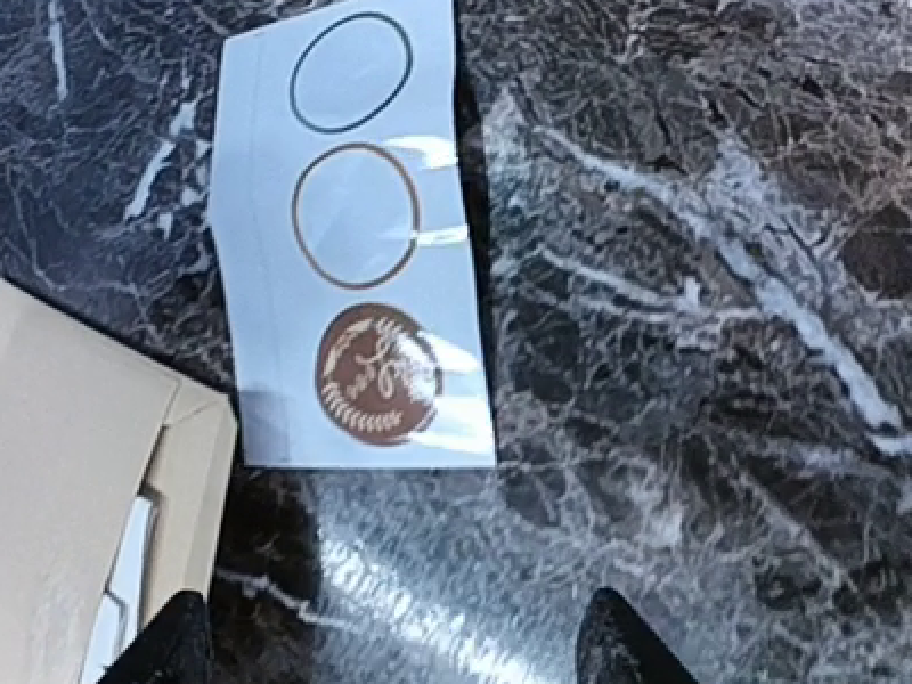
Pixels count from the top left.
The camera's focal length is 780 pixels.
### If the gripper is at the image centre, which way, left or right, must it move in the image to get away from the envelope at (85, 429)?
Right.

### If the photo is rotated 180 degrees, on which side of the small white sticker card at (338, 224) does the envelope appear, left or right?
Right.

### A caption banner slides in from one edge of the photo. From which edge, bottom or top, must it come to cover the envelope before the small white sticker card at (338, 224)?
Bottom.

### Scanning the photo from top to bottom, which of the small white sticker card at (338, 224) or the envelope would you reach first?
The small white sticker card.

